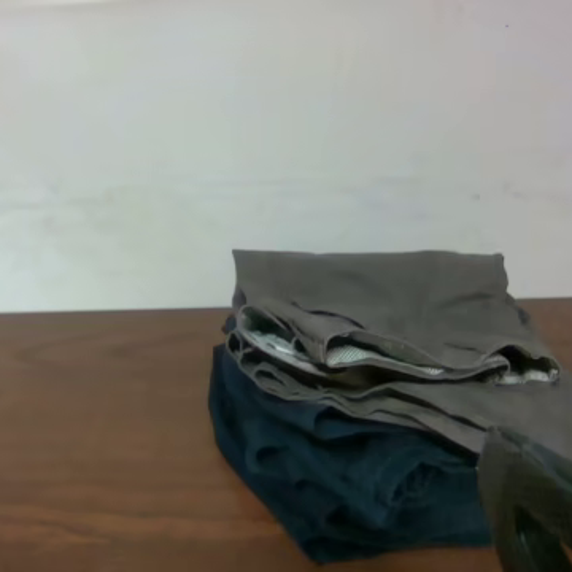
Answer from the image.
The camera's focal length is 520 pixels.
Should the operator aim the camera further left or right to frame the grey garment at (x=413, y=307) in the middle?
right
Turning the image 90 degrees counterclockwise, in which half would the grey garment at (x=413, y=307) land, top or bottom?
top
